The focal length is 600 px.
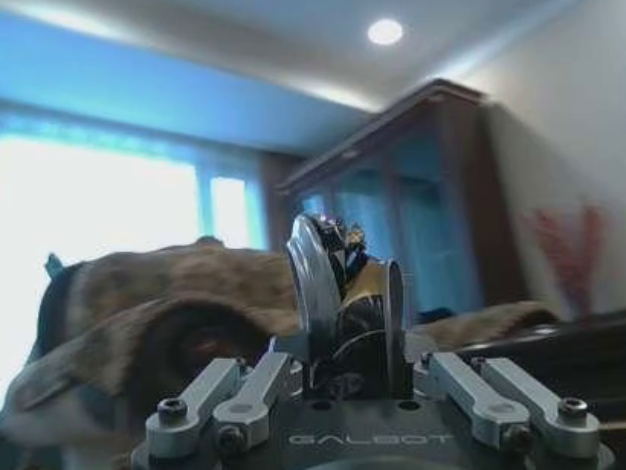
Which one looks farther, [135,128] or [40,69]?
[135,128]

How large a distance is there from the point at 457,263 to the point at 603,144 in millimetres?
918

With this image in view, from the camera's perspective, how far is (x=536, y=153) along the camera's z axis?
3.178 meters

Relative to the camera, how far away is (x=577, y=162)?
9.789ft

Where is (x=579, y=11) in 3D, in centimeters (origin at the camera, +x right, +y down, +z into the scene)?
(138.8, -116.3, 304.4)

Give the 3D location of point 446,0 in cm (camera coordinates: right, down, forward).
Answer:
(75.0, -131.1, 329.6)

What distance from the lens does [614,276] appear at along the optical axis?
2.780 metres

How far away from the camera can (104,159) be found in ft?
12.560

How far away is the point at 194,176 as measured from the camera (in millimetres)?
4197

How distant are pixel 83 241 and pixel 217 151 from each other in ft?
3.956

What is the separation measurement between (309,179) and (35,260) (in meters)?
1.760

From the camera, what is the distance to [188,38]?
321.3 centimetres

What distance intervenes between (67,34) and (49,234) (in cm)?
118.9

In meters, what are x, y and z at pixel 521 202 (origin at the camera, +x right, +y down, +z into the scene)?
(1.132, -0.176, 3.231)

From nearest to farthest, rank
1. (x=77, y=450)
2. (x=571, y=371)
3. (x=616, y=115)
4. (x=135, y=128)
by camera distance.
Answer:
(x=571, y=371)
(x=77, y=450)
(x=616, y=115)
(x=135, y=128)

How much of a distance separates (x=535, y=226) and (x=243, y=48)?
6.164 feet

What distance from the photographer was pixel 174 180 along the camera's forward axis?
13.476 ft

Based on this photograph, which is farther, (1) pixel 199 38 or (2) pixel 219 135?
(2) pixel 219 135

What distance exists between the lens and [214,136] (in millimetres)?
4188

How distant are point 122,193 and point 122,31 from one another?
1174 millimetres

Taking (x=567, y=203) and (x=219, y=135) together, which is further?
(x=219, y=135)

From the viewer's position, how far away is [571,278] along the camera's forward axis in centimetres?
275.5

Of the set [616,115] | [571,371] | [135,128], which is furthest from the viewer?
[135,128]
